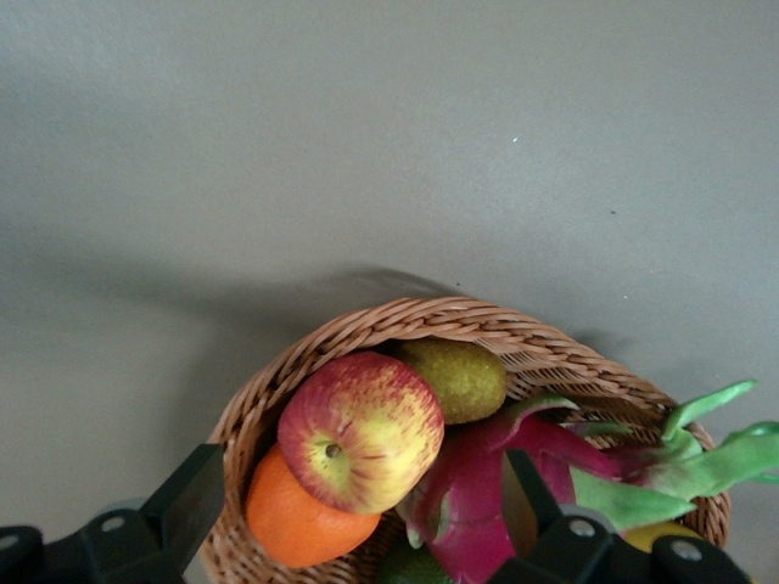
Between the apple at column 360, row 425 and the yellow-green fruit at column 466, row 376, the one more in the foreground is the apple.
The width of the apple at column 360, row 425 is 6.4cm.
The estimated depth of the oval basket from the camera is 26.5cm.
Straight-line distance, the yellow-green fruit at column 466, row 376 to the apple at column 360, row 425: 7.5cm.
